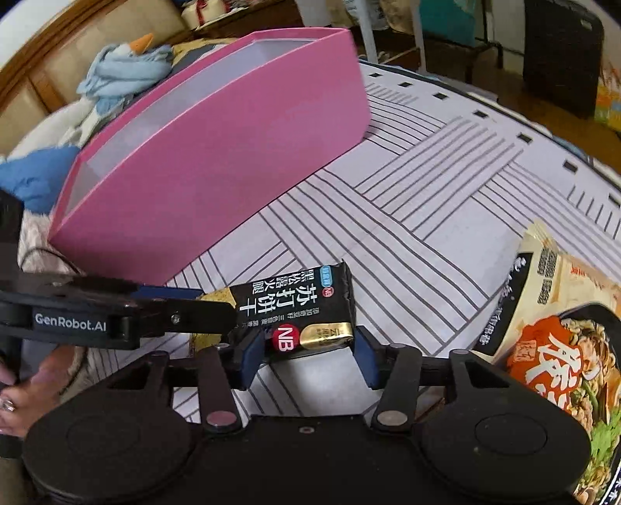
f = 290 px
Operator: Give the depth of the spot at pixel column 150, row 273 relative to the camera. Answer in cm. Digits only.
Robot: 22.1
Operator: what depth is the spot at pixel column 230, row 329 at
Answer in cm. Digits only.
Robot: 16.5
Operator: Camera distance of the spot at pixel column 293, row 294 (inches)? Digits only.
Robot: 6.9
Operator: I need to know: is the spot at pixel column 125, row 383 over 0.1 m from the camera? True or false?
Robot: False
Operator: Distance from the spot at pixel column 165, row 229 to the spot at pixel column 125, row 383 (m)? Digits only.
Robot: 0.160
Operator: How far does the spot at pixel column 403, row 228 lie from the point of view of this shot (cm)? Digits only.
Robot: 19.5
